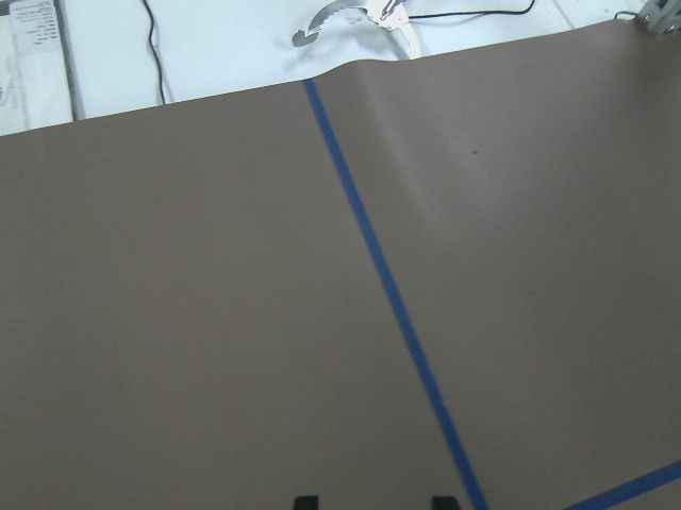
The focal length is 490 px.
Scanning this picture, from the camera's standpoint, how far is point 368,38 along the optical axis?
62.0cm

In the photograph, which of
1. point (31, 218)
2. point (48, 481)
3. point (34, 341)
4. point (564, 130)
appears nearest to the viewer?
point (48, 481)

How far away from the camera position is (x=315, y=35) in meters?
0.614

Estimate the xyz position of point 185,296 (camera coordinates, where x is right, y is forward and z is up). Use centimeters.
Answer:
(-11.4, 36.4, -2.9)

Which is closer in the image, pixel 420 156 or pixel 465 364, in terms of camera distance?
pixel 465 364

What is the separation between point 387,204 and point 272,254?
10.4 cm

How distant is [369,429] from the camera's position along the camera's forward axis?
337 mm

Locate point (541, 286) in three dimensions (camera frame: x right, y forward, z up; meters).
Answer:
(0.158, 0.390, -0.022)

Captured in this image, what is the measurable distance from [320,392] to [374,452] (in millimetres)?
53

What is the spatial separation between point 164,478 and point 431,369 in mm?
193

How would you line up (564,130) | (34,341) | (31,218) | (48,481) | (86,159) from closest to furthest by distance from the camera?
(48,481)
(34,341)
(31,218)
(86,159)
(564,130)

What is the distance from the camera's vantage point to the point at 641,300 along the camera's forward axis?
0.393 meters

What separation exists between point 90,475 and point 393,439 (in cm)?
19.6

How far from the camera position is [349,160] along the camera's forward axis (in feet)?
1.389

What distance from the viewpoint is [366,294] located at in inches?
14.78

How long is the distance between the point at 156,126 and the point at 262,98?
94 millimetres

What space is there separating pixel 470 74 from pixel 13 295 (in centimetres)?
43.0

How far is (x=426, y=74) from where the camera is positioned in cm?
46.9

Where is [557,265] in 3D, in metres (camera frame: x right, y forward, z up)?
(0.174, 0.399, -0.006)

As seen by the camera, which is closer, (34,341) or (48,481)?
(48,481)

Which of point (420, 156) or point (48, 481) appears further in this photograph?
point (420, 156)

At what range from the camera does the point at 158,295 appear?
0.362 metres

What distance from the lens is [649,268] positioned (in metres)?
0.405
